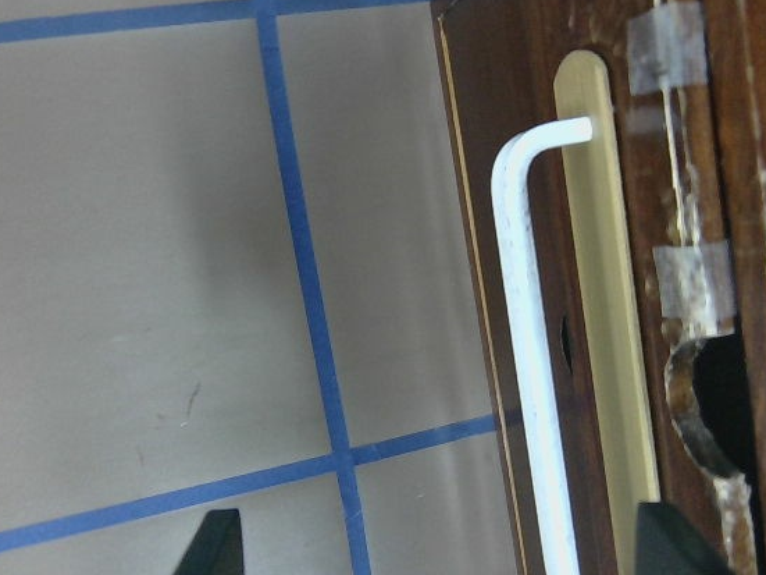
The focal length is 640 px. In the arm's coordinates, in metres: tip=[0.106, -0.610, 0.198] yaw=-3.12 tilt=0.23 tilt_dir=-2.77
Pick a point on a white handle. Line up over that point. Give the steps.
White handle: pixel (527, 333)
Spot straight below the gripper: (336, 383)
Error right in the picture: about 0.041 m
Error up in the picture: about 0.041 m
Picture right, in the arm's axes = (cos(yaw), sin(yaw)) = (cos(-3.12), sin(-3.12)) = (-1.000, -0.022)
Picture up, in the arm's axes = (-sin(yaw), cos(yaw)) = (0.022, -1.000)
Move = error right * picture right + error up * picture up = 0.041 * (-1.000, -0.022) + 0.041 * (0.022, -1.000) = (-0.040, -0.042) m
New position = tip + move = (0.106, -0.610) + (-0.040, -0.042) = (0.066, -0.652) m
Distance to move = sqrt((-0.040)^2 + (-0.042)^2) = 0.058 m
Lined up already (within 0.02 m)? 0.058 >= 0.02, so no
